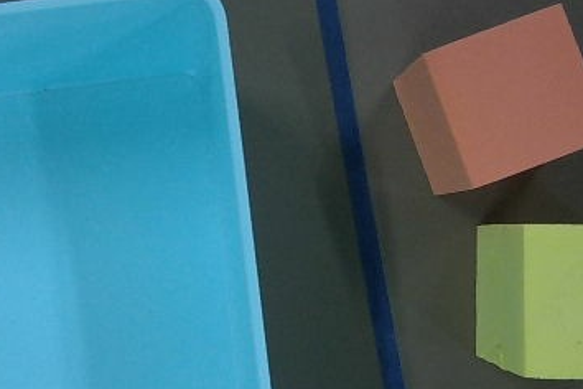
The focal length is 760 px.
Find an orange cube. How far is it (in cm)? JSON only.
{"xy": [501, 101], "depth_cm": 32.1}
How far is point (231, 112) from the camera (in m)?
0.28
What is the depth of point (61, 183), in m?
0.38
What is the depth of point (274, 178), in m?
0.38
